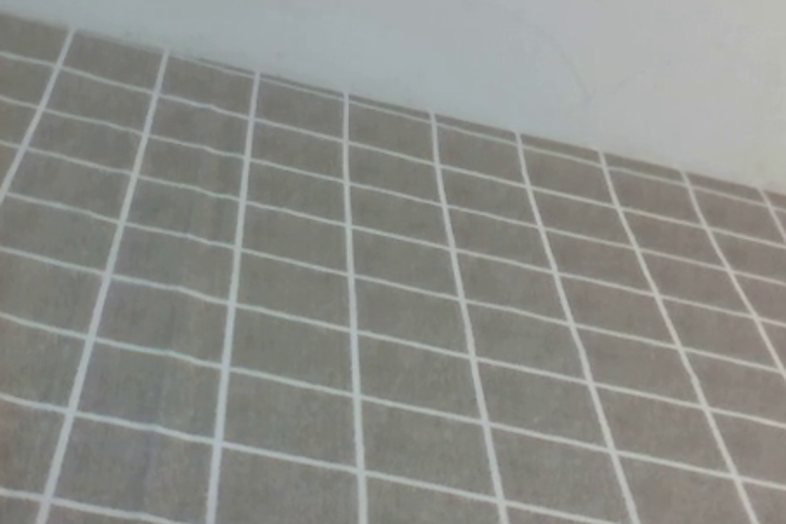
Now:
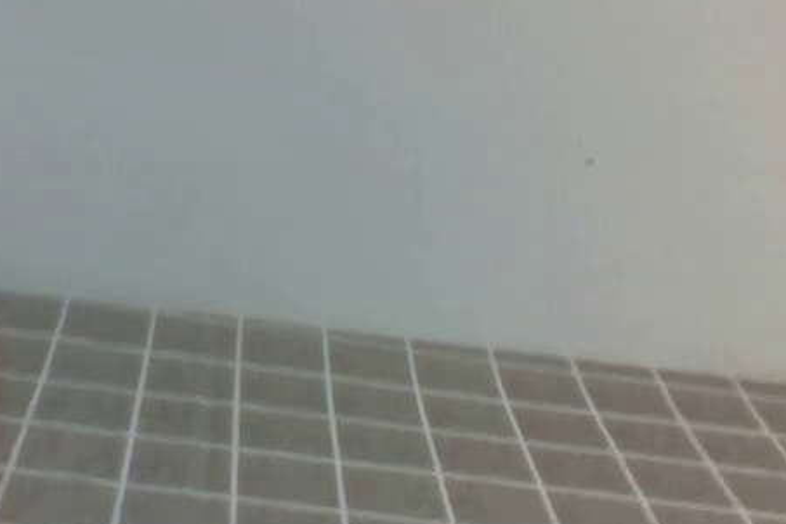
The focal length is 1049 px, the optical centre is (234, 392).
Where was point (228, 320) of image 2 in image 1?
[244, 72]
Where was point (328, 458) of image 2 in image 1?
[339, 222]
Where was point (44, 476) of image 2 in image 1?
[40, 203]
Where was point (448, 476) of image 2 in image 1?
[461, 252]
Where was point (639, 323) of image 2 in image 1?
[676, 120]
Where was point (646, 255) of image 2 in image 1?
[696, 43]
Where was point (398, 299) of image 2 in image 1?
[427, 67]
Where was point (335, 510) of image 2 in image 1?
[342, 273]
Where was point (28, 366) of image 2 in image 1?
[27, 93]
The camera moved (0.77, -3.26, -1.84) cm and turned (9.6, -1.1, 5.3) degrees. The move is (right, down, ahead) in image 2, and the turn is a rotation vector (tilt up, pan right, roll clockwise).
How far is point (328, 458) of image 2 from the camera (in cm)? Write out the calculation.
Same point in image 1: (339, 222)
Lens distortion: small
Without the rotation = (339, 222) rotated by (-9.6, 1.1, -5.3) degrees = (350, 389)
Shift in y = 389 - 458 = -69 px
Pixels from centre = 389 - 392 = -3 px
Depth = (focal length * move down - pixels from centre * move ahead) / shift = (1049 * (-3.26) - (-3) * (-1.84)) / (-69) = (-3419.74 - 5.52) / (-69) = -3425.26 / (-69) = 49.6 cm
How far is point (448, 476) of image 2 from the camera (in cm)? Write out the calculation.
Same point in image 1: (461, 252)
Lens distortion: small
Without the rotation = (461, 252) rotated by (-9.6, 1.1, -5.3) degrees = (474, 407)
Shift in y = 407 - 476 = -69 px
Pixels from centre = 407 - 392 = 15 px
Depth = (focal length * move down - pixels from centre * move ahead) / shift = (1049 * (-3.26) - 15 * (-1.84)) / (-69) = (-3419.74 - (-27.6)) / (-69) = -3392.14 / (-69) = 49.2 cm
